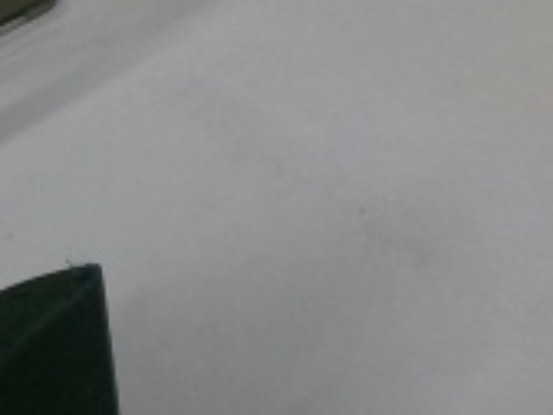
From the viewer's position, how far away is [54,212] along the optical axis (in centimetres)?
15.8

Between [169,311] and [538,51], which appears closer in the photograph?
[169,311]

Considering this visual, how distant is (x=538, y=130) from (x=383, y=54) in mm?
46

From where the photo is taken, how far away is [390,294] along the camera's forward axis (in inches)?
5.66

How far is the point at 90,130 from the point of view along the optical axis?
174 mm

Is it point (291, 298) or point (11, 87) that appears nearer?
point (291, 298)

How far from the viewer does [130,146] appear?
171mm

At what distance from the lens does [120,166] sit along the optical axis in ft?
0.548

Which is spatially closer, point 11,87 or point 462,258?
point 462,258

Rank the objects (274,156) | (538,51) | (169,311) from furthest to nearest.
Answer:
1. (538,51)
2. (274,156)
3. (169,311)

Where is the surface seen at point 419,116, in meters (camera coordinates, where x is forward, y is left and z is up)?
(0.177, -0.036, 0.023)

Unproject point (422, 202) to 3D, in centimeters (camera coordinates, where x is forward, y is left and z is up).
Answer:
(15.9, -3.3, 0.1)

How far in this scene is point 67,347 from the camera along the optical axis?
3.14 inches

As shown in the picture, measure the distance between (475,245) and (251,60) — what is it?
77 millimetres

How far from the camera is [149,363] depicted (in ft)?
0.444

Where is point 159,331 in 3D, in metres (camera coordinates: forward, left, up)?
(0.140, 0.021, -0.023)

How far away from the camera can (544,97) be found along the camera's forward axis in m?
0.182

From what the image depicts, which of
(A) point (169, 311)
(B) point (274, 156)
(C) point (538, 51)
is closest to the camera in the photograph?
(A) point (169, 311)

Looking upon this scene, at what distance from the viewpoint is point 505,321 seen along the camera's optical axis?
0.456ft

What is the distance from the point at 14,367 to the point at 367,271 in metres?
0.088

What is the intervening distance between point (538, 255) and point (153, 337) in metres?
0.081

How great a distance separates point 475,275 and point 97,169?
0.281 feet
